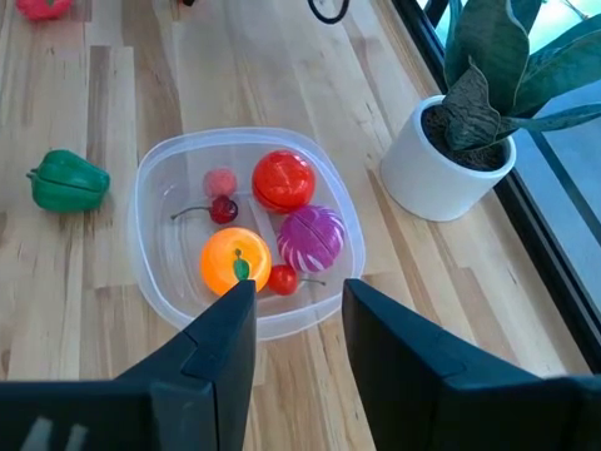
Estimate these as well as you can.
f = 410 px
Tell me if the red fruit @ [284, 179] is wider than 3 cm.

yep

The red fruit @ [284, 179] and the tupperware @ [159, 188]: distance?

11.5 cm

